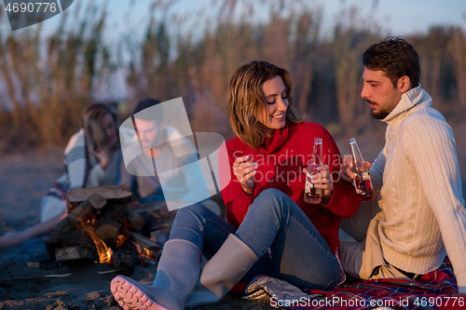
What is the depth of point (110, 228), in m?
3.22
